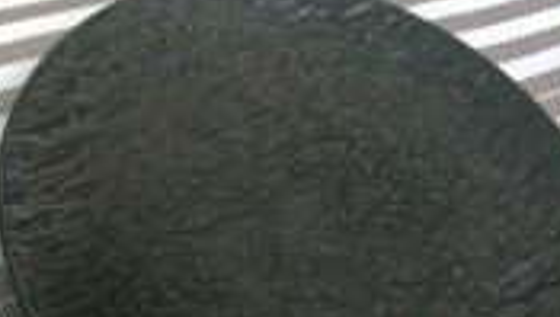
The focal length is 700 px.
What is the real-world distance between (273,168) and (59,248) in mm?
84

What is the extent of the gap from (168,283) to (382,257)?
75 millimetres

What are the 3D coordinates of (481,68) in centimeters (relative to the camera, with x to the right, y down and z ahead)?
(8.0, -3.6, 29.0)

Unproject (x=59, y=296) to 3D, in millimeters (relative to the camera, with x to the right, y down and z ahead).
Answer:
(-60, 37, 182)

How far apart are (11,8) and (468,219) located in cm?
19.6

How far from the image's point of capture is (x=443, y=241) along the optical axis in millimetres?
246

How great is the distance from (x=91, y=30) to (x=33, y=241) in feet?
0.291

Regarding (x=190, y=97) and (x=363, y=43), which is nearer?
(x=190, y=97)

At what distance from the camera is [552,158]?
27.1 centimetres

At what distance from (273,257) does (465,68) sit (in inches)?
4.77

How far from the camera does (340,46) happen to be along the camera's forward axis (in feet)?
0.937

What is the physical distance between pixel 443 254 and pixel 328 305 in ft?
0.160

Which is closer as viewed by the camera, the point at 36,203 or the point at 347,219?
the point at 36,203

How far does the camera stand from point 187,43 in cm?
26.2

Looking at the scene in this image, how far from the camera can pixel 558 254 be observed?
0.248 meters

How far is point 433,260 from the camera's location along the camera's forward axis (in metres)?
0.241

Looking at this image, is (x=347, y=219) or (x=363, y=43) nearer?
(x=347, y=219)

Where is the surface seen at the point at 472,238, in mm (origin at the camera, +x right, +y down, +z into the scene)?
(66, 28, 250)

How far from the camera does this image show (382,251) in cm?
23.8

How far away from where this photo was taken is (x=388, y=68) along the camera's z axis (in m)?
0.285

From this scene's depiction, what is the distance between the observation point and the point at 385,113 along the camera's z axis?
0.275m

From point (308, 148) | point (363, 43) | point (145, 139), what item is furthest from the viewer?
point (363, 43)

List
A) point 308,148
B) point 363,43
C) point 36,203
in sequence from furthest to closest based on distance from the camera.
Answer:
point 363,43 → point 308,148 → point 36,203
